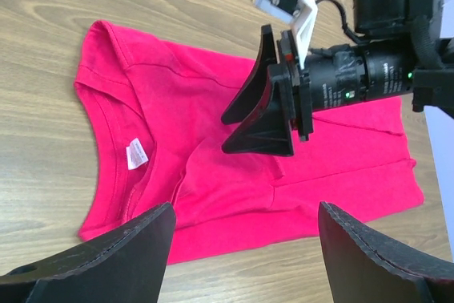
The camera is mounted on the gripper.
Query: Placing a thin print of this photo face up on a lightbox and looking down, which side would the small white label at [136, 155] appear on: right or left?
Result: left
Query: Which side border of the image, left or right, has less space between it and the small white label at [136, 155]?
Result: left
